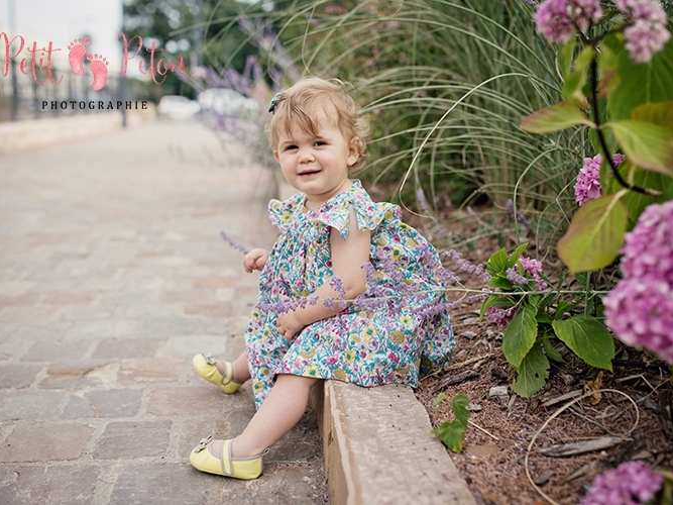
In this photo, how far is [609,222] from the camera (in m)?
1.04

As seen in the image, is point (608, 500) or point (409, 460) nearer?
point (608, 500)

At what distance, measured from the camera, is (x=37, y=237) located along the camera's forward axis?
4.14 metres

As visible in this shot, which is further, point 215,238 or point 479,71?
point 215,238

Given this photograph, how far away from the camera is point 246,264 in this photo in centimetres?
201

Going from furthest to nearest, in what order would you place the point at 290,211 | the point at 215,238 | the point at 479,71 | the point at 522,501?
the point at 215,238 → the point at 479,71 → the point at 290,211 → the point at 522,501

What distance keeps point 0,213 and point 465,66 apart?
3708 mm

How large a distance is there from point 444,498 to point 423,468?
0.33ft

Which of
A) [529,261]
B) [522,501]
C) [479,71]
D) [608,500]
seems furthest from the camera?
[479,71]

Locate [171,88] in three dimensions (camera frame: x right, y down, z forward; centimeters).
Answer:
(-864, -856, 3444)

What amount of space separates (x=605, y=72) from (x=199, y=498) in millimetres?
1200

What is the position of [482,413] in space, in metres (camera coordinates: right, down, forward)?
(0.34, 0.38, 1.55)

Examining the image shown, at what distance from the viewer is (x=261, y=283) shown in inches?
77.4

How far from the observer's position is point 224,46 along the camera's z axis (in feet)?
60.0

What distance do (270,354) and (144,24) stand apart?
44302mm

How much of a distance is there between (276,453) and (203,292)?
4.81 feet

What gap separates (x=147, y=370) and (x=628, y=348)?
1.46 metres

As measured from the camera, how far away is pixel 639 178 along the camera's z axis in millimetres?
1164

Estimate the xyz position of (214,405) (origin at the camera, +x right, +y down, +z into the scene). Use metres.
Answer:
(-0.36, 0.45, 1.96)

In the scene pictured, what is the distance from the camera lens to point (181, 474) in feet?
5.20

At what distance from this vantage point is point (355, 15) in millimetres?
2878

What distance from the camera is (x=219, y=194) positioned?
6.10m
